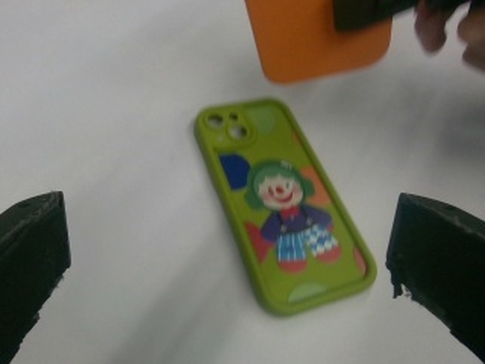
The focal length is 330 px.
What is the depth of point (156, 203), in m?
0.22
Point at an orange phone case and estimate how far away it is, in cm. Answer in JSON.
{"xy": [306, 50], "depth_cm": 19.6}
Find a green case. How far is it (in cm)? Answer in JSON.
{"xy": [308, 261], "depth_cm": 19.5}
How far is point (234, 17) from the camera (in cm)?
32.4
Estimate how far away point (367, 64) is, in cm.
20.1
